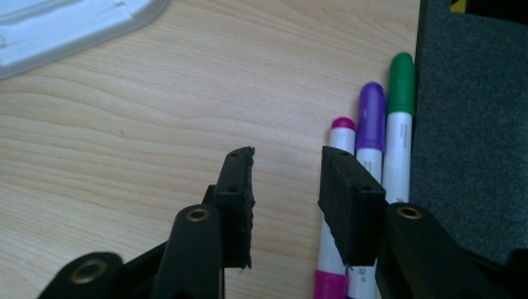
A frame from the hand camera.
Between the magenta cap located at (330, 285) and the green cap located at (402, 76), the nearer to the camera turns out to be the magenta cap.
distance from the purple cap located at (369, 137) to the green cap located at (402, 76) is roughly 5 cm
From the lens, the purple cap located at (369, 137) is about 16 cm away.
